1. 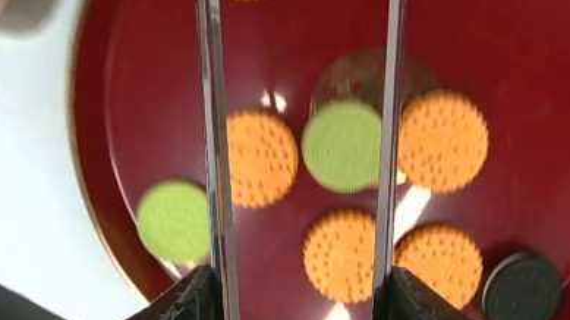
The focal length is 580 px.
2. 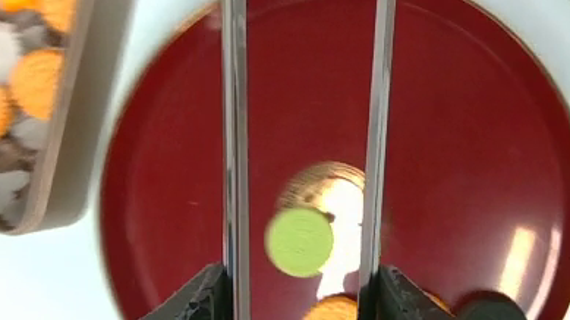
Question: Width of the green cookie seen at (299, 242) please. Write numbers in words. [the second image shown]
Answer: Forty-four millimetres

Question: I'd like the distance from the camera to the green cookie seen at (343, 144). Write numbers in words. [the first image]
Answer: Two hundred ninety millimetres

